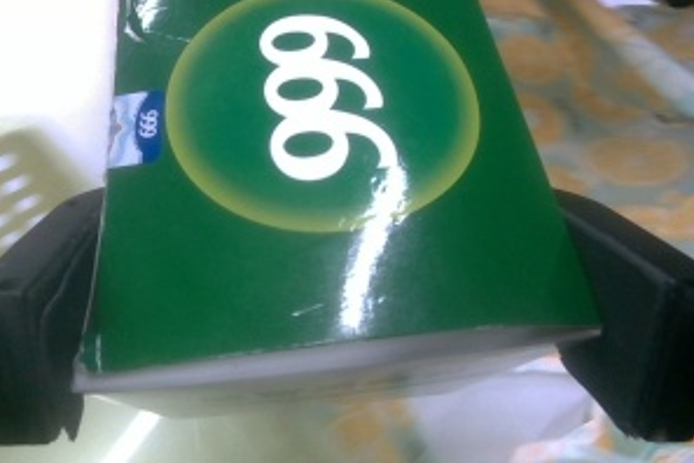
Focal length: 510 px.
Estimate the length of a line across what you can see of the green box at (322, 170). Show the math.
Real size ~ 6.5 cm
Endpoints: (109, 187), (535, 154)
Size in pixels = sqrt((535 - 109)**2 + (187 - 154)**2) = 427 px
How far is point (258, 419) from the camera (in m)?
0.23
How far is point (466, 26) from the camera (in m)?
0.09
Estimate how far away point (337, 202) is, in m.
0.07
